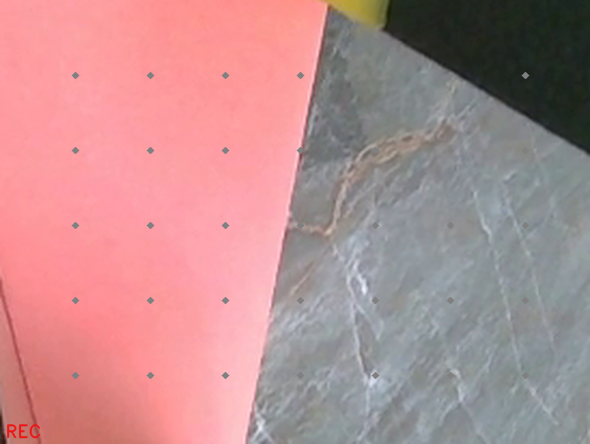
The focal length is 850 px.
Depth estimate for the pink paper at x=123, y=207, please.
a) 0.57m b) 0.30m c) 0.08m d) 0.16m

c

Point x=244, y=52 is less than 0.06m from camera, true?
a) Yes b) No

b

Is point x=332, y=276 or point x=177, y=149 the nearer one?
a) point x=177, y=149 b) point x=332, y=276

a

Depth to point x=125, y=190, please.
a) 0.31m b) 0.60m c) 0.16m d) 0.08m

d

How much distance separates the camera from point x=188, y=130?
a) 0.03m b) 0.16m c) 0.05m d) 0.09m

d

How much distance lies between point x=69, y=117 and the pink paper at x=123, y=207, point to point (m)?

0.01m

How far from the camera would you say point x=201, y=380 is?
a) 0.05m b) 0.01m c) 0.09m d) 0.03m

c

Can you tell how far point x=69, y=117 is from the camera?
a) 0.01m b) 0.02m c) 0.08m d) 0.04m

c

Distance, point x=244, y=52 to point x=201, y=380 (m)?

0.04m

